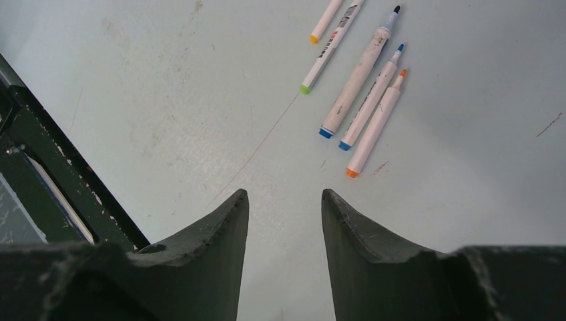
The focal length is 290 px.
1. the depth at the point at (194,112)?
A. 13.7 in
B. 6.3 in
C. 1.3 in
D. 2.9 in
A
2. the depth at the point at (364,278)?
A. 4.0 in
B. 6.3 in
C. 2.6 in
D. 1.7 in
C
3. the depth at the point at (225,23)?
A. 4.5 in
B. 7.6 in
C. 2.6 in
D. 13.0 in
D
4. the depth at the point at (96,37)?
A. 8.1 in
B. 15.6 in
B
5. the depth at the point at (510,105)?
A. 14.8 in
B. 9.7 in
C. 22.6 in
B
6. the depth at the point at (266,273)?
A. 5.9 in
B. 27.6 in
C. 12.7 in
C
